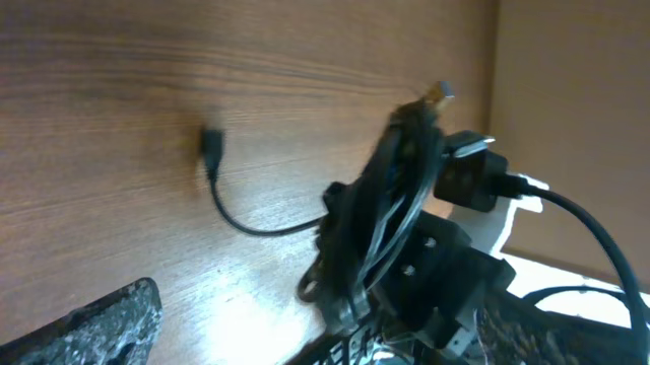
How far from the camera would you say the spot at (528, 343) is? Answer in cm.
Answer:
7.5cm.
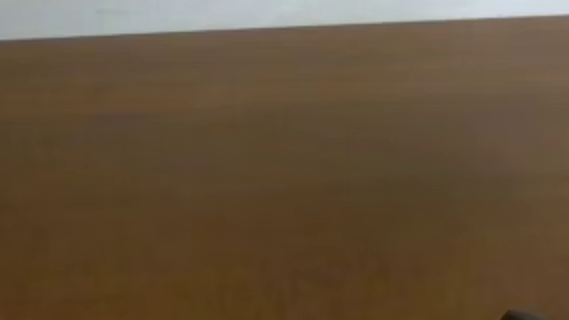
How far from the camera would you say the spot at (28, 26) is? Answer in cm.
Answer:
58.3cm.
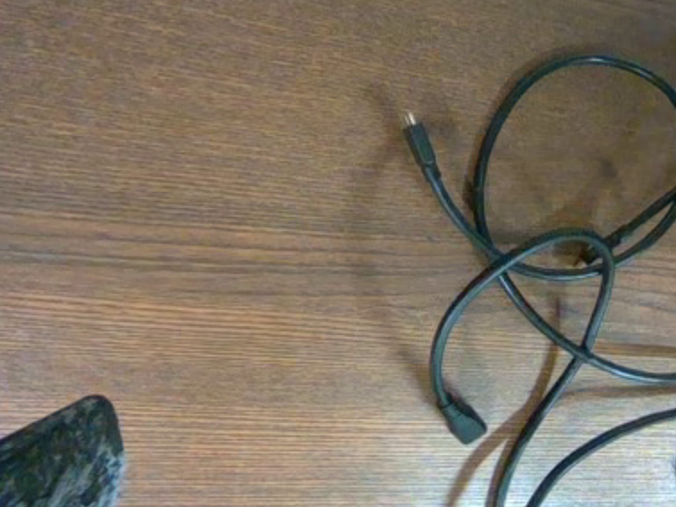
How far from the camera would you say the spot at (642, 344) is? Answer in cm.
Answer:
31.5cm.
